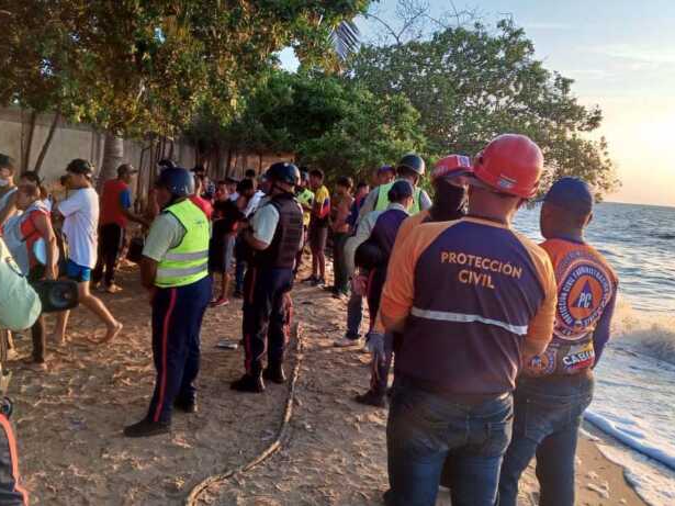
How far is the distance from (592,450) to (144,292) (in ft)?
20.2

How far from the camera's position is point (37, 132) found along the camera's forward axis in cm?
1258

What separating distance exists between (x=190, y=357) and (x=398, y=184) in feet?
6.87

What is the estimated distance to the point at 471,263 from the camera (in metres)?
2.05

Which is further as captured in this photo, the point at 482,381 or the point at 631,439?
the point at 631,439

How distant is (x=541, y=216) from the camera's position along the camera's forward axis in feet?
9.39

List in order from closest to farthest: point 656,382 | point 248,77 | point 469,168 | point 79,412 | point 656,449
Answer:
point 469,168, point 79,412, point 656,449, point 248,77, point 656,382

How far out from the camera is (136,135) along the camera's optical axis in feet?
32.4

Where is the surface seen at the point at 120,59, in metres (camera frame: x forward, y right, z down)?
(6.66, -2.51, -2.23)

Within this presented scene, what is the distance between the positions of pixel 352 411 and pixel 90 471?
7.12 ft

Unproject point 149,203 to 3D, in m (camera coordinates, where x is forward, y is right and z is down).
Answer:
(8.83, -2.87, -0.76)

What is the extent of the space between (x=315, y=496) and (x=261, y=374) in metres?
1.75

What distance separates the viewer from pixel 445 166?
3.58 metres

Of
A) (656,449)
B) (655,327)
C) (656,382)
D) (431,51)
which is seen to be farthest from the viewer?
(431,51)

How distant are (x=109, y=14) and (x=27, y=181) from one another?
8.00 ft

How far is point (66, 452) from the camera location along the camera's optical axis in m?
3.79

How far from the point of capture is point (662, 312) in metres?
15.4

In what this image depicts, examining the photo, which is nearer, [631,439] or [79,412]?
[79,412]

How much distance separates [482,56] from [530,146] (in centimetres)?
1596

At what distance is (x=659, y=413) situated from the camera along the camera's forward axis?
7445 millimetres

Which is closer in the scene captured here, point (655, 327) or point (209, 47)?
point (209, 47)

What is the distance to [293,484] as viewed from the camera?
3.73 metres

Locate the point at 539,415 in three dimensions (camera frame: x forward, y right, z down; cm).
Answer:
(274, 92, 75)
